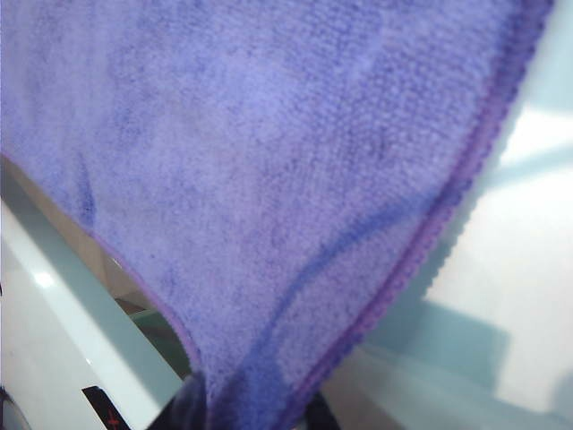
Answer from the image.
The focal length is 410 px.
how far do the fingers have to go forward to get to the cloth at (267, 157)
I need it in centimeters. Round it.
~3 cm
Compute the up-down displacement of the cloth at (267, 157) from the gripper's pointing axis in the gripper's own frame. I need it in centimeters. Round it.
Up by 4 cm
